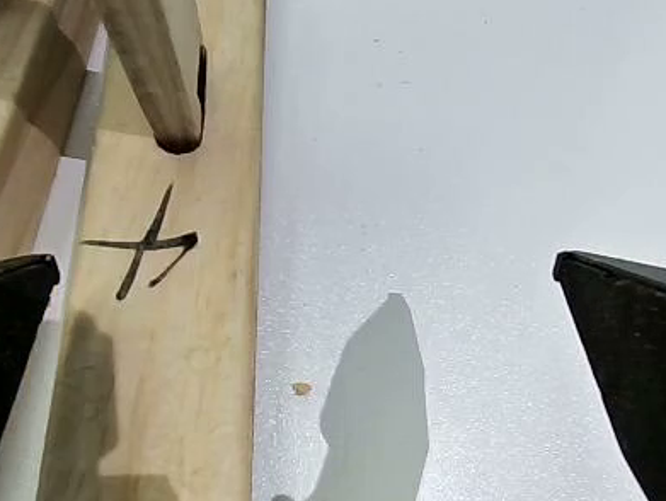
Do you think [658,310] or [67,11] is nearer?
[658,310]

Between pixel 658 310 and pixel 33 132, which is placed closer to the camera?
pixel 658 310

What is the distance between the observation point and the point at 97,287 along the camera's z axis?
0.101 meters

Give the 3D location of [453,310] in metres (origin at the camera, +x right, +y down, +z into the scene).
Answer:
(0.034, 0.017, 0.149)

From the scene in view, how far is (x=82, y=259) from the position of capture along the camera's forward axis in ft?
0.337

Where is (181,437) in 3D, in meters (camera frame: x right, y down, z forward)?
(-0.027, 0.034, 0.092)

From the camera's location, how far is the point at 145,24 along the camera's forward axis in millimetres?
77

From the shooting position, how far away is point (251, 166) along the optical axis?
129 mm

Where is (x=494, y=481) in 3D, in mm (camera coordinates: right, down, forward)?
(40, 57, 133)

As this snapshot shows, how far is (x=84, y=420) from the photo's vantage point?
0.093 m

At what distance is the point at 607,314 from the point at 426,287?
0.064 m

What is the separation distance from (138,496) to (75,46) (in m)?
0.112

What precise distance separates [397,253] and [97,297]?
8.5 cm

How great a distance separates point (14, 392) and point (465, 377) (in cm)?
10.6

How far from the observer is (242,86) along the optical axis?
0.423 ft

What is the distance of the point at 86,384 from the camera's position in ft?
0.311

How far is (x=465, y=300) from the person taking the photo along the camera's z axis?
0.151m

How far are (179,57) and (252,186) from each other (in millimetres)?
43

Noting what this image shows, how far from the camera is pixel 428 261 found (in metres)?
0.154

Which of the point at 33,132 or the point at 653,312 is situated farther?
the point at 33,132
